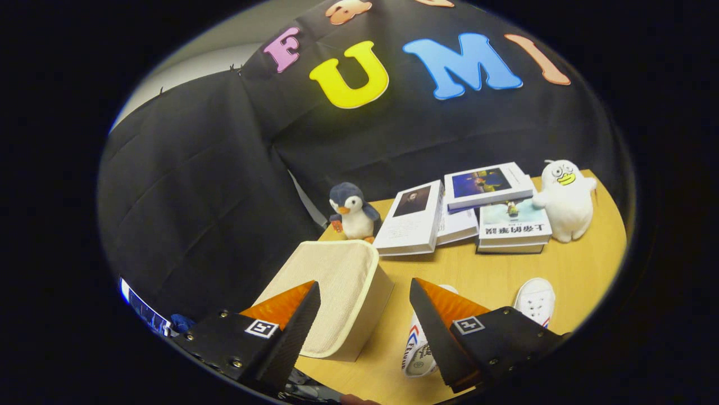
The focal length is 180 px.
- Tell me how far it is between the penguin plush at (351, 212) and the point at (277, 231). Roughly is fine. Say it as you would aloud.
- Twenty-seven inches.
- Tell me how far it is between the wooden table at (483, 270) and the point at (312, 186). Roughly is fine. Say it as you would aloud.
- Forty inches.
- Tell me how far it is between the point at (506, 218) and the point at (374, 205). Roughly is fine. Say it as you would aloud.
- Twenty-three inches.
